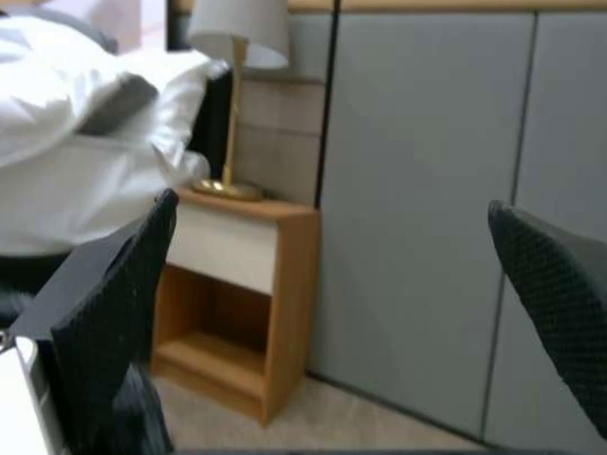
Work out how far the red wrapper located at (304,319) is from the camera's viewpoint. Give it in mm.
Not visible.
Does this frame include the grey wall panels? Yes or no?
Yes.
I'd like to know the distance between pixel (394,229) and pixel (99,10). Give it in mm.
Approximately 1283 mm.
